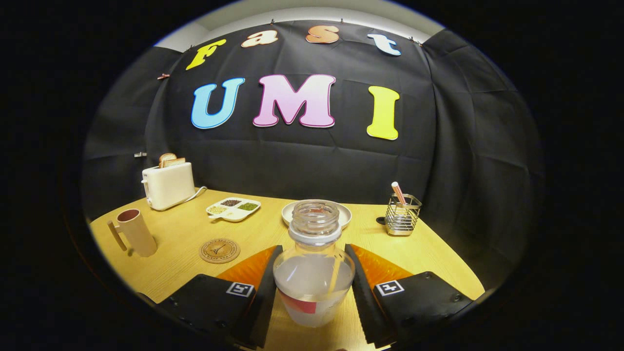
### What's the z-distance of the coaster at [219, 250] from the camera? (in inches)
It's about 9.8 inches away.

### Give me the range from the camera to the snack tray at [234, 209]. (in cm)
44.0 centimetres, roughly.

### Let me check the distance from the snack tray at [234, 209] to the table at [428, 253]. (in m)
0.550 metres or so.

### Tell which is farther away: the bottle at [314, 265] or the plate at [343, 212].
The plate.

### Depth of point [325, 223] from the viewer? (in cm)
Looks like 9.1 centimetres.

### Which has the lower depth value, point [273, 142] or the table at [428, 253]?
The table at [428, 253] is closer.

